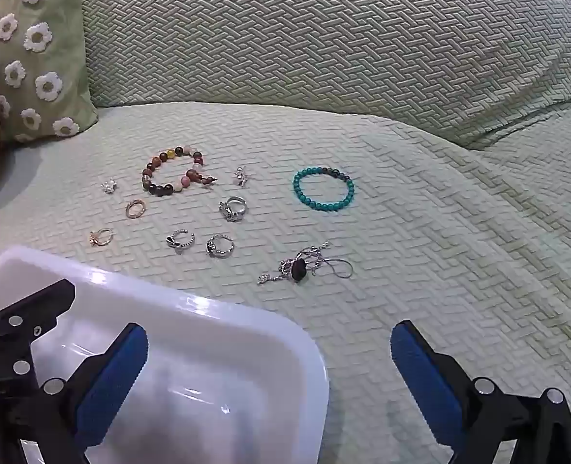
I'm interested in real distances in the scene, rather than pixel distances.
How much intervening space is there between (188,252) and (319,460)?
203 millimetres

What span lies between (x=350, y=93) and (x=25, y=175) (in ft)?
1.609

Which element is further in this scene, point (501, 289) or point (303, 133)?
point (303, 133)

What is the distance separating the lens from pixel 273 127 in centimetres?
35.8

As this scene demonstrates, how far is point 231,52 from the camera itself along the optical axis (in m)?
0.349

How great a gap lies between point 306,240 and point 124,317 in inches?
6.40

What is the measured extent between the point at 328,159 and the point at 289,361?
227mm

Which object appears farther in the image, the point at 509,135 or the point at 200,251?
the point at 509,135

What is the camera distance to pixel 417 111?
349mm

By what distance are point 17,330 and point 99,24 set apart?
18.58 inches

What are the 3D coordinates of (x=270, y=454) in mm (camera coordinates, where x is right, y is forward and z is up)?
(-8, 166, -151)

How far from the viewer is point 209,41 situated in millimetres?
342

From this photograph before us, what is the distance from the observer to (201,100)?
406 millimetres

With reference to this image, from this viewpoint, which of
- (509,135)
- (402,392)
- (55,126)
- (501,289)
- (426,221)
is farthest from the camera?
(55,126)

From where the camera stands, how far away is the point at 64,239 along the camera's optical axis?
26.6 cm

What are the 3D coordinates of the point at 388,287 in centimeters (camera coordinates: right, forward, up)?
(8.6, 23.9, -4.5)

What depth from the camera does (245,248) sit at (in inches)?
10.30

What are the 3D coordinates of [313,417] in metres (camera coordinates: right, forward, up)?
(0.016, 0.137, -0.097)

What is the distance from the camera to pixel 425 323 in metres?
0.220

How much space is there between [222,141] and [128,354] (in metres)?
0.294

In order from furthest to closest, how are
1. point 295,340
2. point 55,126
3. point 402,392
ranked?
point 55,126 → point 402,392 → point 295,340

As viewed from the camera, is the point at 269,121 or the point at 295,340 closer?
the point at 295,340

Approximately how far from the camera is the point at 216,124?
0.365 meters
